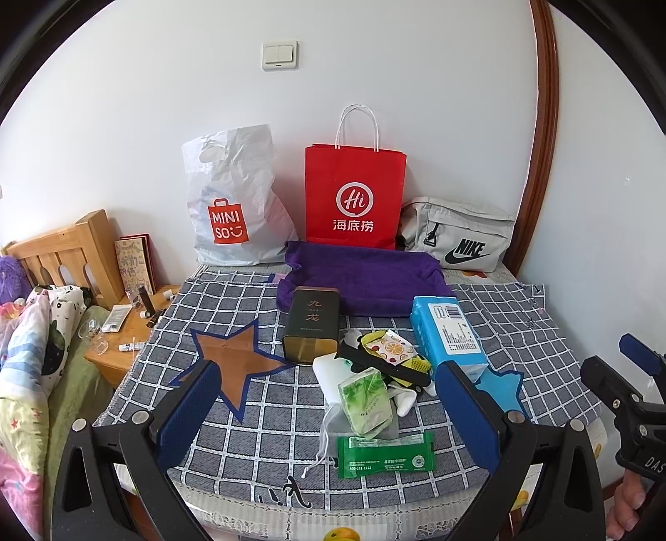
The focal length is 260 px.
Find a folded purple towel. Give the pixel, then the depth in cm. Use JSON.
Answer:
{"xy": [362, 277], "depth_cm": 57.4}

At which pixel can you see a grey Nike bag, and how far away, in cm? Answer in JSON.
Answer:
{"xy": [458, 235], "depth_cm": 58.7}

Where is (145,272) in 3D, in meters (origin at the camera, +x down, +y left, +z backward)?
(-0.058, 0.636, -0.722)

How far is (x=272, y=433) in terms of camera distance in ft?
0.934

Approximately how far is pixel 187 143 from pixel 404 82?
55.3cm

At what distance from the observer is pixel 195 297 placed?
19.04 inches

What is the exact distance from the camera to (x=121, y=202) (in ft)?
2.045

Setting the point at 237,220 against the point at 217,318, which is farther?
the point at 237,220

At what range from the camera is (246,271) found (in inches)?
22.58

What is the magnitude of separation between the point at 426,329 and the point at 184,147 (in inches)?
24.82

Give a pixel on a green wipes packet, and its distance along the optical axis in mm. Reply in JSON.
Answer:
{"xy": [385, 456], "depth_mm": 262}

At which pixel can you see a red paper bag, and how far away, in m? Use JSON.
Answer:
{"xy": [354, 200], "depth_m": 0.560}

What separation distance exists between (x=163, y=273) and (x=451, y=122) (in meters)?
1.052

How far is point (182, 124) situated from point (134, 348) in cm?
63.7

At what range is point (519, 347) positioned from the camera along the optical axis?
1.336ft

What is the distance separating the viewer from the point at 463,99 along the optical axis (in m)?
0.488

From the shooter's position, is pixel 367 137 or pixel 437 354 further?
pixel 367 137

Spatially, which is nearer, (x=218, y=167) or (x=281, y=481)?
(x=281, y=481)

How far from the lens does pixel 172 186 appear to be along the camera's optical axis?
24.43 inches

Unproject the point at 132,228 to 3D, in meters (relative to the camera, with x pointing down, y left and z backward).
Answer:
(-0.212, 0.683, -0.685)

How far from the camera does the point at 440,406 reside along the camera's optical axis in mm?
318

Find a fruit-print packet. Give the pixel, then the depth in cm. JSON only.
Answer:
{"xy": [389, 346], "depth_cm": 36.1}

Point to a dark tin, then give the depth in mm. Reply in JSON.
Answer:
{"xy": [312, 323], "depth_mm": 370}
